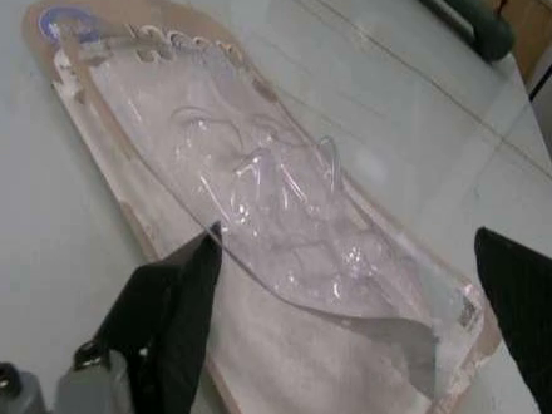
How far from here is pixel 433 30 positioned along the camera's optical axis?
1.543 feet

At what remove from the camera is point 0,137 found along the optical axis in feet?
0.423

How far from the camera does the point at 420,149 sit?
10.35 inches

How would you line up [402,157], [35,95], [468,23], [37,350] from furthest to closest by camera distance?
[468,23] → [402,157] → [35,95] → [37,350]

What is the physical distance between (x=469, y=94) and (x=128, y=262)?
0.370 metres

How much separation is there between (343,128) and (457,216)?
0.078 meters

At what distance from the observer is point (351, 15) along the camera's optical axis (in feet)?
1.166

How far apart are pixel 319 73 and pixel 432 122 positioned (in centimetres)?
10.1

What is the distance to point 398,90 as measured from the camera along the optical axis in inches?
12.00

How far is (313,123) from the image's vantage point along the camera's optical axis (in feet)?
0.715

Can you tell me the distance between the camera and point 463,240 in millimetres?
221

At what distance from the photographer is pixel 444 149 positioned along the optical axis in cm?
28.3

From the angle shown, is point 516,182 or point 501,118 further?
point 501,118

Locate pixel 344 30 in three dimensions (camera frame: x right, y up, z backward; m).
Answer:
(0.055, 0.103, -0.324)

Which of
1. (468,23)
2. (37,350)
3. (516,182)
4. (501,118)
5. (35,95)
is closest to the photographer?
(37,350)

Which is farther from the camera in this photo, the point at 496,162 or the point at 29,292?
the point at 496,162

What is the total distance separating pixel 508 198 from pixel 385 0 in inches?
9.18

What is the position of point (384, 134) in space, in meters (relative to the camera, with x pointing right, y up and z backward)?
(0.068, 0.033, -0.252)

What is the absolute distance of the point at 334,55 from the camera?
285 millimetres

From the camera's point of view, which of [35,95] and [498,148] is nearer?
[35,95]

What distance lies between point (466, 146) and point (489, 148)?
4.0 cm

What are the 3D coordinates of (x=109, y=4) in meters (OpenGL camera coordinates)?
(-0.074, 0.068, -0.196)
